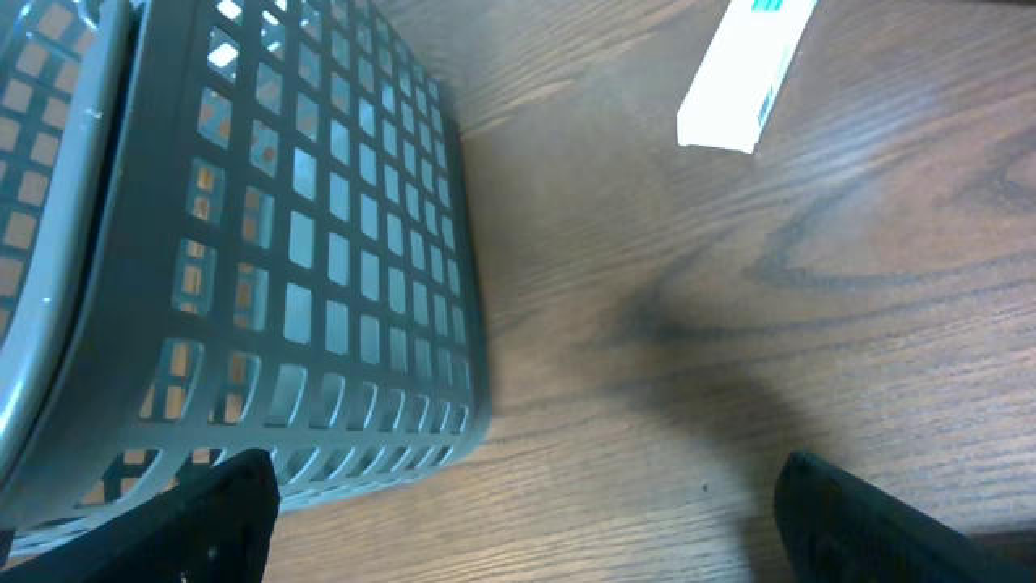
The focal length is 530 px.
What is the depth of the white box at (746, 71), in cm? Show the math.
Physical span ≈ 5.3 cm
Edges: (706, 54), (780, 86)
Span in the image = sqrt((780 - 706)^2 + (86 - 54)^2) = 81 px
Distance from the camera = focal length * physical span / span in the image = 530 * 5.3 / 81 = 34.7 cm
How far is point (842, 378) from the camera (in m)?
0.276
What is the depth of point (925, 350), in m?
0.262
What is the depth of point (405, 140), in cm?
35.0
